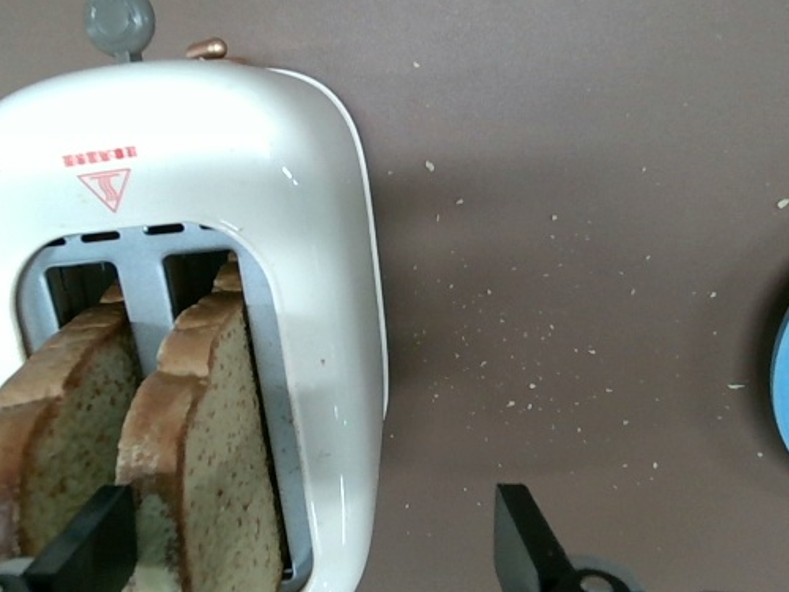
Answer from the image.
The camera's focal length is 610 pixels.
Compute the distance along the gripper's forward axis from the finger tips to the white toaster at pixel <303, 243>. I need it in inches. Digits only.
1.5
